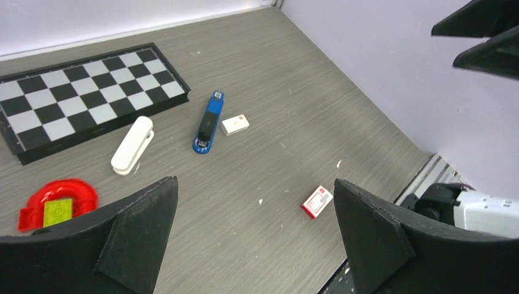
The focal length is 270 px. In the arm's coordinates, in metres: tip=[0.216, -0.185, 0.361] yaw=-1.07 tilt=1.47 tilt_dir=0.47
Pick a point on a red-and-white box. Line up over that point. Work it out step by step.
Red-and-white box: at (321, 197)
Where the gripper would land: (193, 274)
Error right in the image ≈ 0.244 m
Error up in the image ≈ 0.156 m
Image right, in the arm's axes = (cos(yaw), sin(yaw)) = (cos(-1.07), sin(-1.07)) = (0.480, -0.877)
Image up, in the arm's axes = (-sin(yaw), cos(yaw)) = (0.877, 0.480)
Move = error right * image right + error up * image up = 0.244 * (0.480, -0.877) + 0.156 * (0.877, 0.480) = (0.254, -0.139) m
New position = tip + move = (0.216, -0.185) + (0.254, -0.139) = (0.470, -0.324) m
Distance to move = sqrt(0.254^2 + (-0.139)^2) = 0.290 m
Lined up before the move (within 0.02 m)? 0.290 >= 0.02, so no
